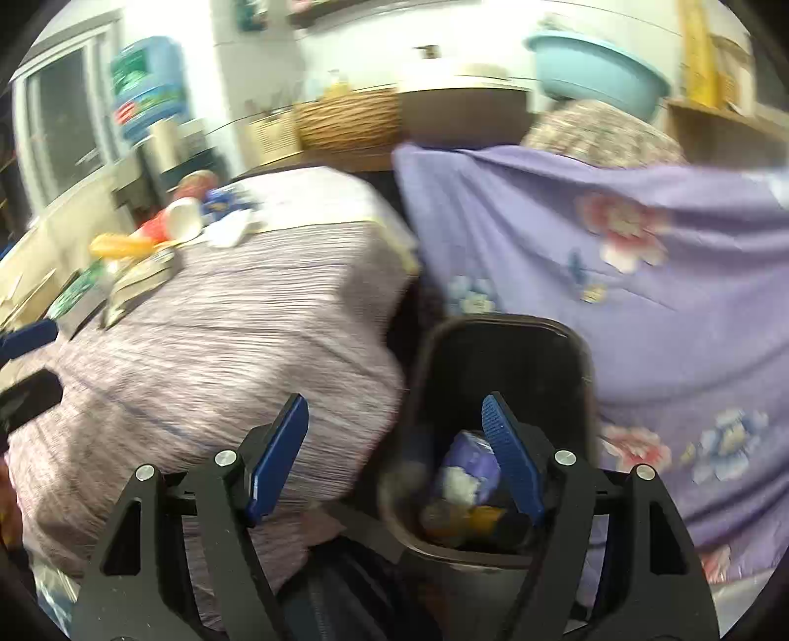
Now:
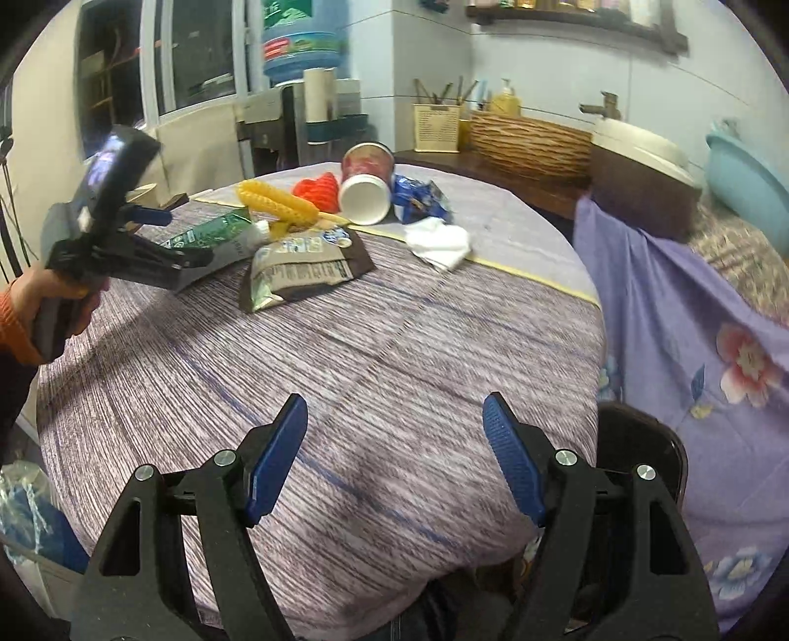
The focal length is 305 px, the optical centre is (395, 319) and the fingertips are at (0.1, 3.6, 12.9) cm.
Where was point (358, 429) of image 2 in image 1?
[146, 371]
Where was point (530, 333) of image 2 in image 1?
[284, 264]
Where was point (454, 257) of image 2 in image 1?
[234, 234]
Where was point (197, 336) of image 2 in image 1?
[79, 358]
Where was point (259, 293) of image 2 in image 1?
[109, 314]
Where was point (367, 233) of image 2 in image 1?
[188, 246]
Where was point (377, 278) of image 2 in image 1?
[184, 273]
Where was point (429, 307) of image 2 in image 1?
[211, 278]
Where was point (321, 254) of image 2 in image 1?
[149, 271]
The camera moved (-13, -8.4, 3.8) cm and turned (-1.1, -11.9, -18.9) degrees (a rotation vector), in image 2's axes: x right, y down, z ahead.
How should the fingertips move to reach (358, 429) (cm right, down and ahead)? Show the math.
Same point in image 1: (146, 371)
Lens distortion: too large to triangulate
Depth: about 16.6 cm
Right of the camera: about -2.1 cm
Down from the camera: about 6.3 cm
Offset = (right, down, depth) - fingertips = (-2.1, 6.3, 16.6) - (0.1, 3.6, 12.9) = (-2.2, 2.7, 3.7) cm
Is that point where the fingertips would close? no
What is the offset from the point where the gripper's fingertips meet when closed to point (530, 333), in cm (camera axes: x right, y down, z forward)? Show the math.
Same point in image 1: (284, 264)
Lens distortion: too large to triangulate
Depth: about 22.3 cm
Right of the camera: about 10.7 cm
Down from the camera: about 1.1 cm
Offset = (right, down, depth) - fingertips = (10.7, 1.1, 22.3) - (0.1, 3.6, 12.9) = (10.6, -2.5, 9.4) cm
Is that point where the fingertips would close? no
